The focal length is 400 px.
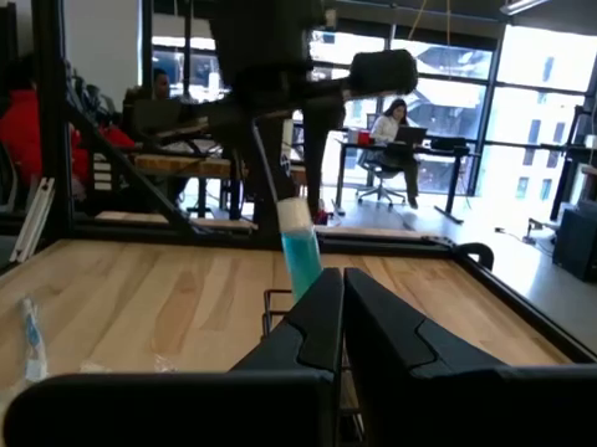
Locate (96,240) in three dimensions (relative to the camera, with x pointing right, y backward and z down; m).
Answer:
(-0.356, -0.721, 0.030)

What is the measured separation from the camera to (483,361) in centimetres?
6.0

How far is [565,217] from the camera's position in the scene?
3.14 metres

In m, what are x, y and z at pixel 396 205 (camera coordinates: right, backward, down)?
(1.019, -4.188, -0.189)

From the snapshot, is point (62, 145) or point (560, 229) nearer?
point (62, 145)

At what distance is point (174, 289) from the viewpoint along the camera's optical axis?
56.7cm

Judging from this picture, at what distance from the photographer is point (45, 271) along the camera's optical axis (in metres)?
0.59

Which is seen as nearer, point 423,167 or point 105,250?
point 105,250

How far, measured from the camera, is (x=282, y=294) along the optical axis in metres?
0.57

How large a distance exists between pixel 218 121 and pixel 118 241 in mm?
542

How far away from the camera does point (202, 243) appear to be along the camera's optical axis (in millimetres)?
737

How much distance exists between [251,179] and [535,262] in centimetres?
348.4

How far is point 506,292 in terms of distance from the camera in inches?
24.09

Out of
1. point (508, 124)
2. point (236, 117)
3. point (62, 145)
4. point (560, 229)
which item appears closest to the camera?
point (236, 117)

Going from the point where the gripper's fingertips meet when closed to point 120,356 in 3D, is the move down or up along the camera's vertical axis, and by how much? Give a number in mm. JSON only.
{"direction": "down", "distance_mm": 118}

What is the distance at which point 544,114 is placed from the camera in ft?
14.09

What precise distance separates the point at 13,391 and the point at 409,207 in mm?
4039

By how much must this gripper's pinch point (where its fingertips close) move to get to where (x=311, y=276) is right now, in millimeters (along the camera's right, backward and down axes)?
(-5, -162, 18)

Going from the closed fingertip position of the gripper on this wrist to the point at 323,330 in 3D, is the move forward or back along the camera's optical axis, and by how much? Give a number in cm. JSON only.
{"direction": "back", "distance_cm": 3.9}

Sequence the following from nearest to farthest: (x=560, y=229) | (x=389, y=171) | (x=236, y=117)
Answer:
1. (x=236, y=117)
2. (x=560, y=229)
3. (x=389, y=171)

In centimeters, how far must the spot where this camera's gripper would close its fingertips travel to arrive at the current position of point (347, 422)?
26.7

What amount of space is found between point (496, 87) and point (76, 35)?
406.6cm

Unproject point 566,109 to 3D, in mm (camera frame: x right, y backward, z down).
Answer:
(2914, -4256, -1236)

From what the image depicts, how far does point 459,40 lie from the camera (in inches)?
164.35

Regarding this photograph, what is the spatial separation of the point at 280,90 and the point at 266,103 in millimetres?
13

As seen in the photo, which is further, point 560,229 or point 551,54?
point 551,54

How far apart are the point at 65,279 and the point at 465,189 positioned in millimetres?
4609
